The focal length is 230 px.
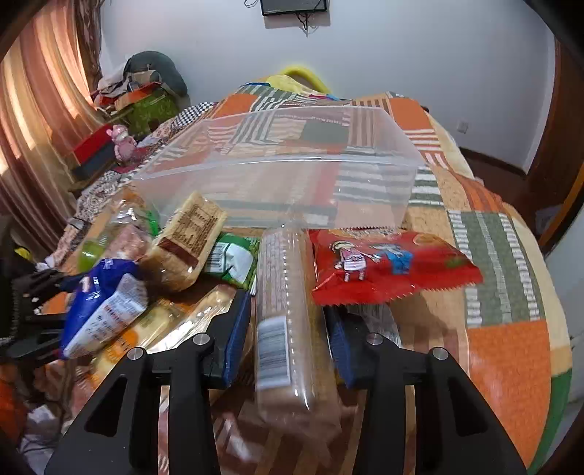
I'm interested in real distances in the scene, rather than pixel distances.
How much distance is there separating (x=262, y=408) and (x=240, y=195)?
158mm

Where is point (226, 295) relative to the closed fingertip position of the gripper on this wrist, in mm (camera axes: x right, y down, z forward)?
(-37, -5, 3)

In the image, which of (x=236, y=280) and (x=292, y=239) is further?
(x=236, y=280)

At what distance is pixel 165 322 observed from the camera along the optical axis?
127 mm

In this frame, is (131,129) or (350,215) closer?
(350,215)

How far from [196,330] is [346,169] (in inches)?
5.62

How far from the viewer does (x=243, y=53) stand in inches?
43.81

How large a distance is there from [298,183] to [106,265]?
0.16m

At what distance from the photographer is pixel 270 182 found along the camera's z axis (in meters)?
0.17

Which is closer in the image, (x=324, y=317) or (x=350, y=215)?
(x=324, y=317)

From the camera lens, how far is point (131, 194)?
24.1 centimetres

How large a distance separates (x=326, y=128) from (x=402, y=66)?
1.40m

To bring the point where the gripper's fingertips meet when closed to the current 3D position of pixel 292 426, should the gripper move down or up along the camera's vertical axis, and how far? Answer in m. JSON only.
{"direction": "down", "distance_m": 0.030}

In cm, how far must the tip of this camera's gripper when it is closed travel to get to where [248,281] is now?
4.3

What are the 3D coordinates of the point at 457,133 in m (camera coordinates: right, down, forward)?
(1.311, -0.831, 1.196)

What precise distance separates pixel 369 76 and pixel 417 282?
158.7 centimetres

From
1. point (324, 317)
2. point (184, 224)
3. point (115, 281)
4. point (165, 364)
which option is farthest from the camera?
point (184, 224)

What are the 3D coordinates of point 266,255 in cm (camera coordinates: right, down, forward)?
(-1.0, 0.7, 12.0)

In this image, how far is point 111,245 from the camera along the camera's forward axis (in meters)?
0.17

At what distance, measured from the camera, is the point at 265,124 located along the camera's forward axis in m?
0.27

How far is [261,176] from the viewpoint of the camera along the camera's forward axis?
16.6 centimetres

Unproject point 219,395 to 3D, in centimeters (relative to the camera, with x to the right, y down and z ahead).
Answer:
(-3.9, 8.9, 10.6)

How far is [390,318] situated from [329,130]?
0.24 m

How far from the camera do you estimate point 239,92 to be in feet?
2.14

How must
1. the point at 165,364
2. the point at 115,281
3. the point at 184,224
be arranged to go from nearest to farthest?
the point at 165,364
the point at 115,281
the point at 184,224

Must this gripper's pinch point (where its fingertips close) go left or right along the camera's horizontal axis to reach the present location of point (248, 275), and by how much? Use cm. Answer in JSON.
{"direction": "left", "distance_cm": 2.8}

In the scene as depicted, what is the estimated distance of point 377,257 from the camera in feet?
0.31
